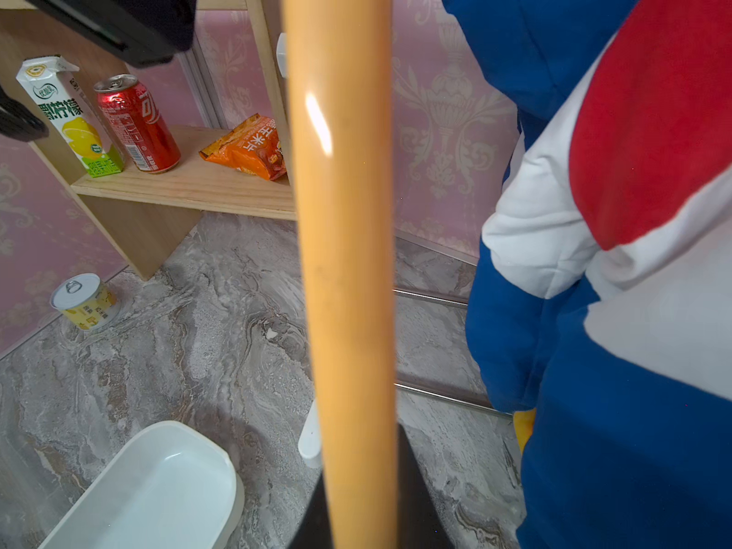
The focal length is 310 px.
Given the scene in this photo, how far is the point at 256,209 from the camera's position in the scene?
42.2 cm

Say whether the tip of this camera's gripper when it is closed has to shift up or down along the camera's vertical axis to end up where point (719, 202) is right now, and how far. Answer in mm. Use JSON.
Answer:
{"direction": "up", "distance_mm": 68}

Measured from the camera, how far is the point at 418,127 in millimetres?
541

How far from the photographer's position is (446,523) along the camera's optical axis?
372mm

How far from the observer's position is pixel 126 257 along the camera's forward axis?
1.908 feet

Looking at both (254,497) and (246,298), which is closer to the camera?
(254,497)

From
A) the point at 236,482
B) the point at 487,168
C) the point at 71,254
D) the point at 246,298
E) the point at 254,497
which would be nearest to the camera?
the point at 236,482

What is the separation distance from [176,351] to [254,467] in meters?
0.240

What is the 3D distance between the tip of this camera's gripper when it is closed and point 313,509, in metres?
0.033

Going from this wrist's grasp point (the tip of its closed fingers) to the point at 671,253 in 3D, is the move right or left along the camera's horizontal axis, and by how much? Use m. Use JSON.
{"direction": "right", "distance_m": 0.096}

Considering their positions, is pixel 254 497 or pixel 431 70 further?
pixel 431 70

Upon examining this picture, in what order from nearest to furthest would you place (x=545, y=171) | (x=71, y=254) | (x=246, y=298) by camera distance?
(x=545, y=171)
(x=246, y=298)
(x=71, y=254)

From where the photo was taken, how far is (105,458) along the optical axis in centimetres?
43.0

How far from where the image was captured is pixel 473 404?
456 millimetres

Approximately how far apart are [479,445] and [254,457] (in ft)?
1.010

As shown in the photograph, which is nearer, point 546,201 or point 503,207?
point 546,201

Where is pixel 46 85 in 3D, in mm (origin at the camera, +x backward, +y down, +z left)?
(-392, -226, 410)

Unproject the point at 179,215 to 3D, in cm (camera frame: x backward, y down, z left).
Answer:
(-67.8, -12.2, 41.2)

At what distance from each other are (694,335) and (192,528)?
0.496m

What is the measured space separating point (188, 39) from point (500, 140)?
1.618 feet

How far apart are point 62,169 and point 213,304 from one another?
288 millimetres

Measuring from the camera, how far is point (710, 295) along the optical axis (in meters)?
0.083

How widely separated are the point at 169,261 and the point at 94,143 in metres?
0.265

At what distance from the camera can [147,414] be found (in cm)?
46.5

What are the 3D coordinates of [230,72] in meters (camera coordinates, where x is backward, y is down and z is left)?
(-0.665, -0.411, 0.296)

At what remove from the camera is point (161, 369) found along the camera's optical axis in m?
0.509

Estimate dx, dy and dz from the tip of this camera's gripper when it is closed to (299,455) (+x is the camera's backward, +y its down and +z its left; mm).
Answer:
(-327, 180, 91)
